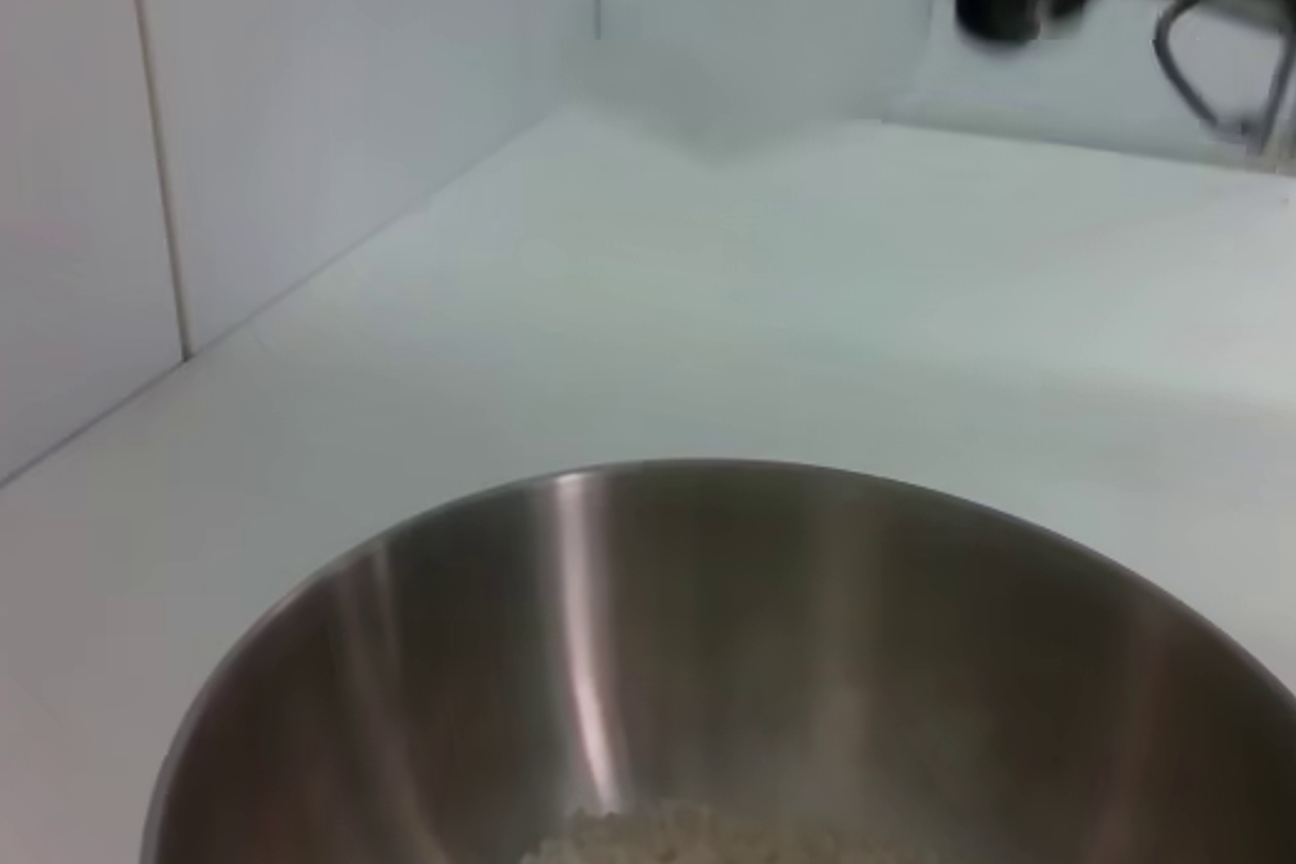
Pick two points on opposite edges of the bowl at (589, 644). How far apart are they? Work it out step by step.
Physical span ≈ 21.9 cm
Opposite edges: (207, 686), (1282, 686)
Span in pixels = 1282 - 207 = 1075 px
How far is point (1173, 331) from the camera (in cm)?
62.8
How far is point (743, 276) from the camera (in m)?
0.678
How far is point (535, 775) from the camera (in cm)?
37.6
